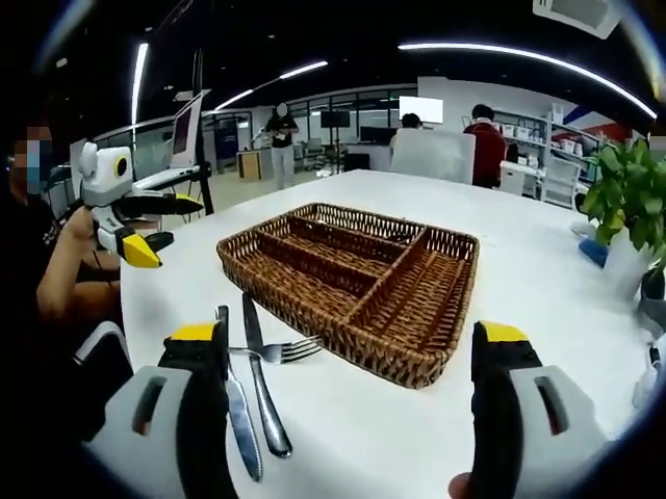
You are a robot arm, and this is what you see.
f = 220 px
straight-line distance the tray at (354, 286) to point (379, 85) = 5777 millimeters
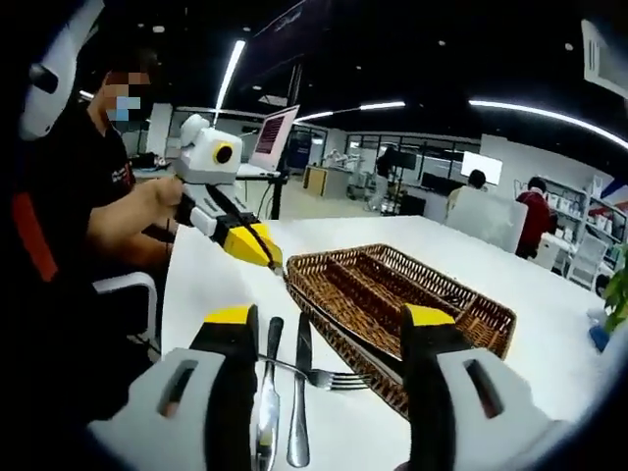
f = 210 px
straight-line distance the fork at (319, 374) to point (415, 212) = 4367 millimeters
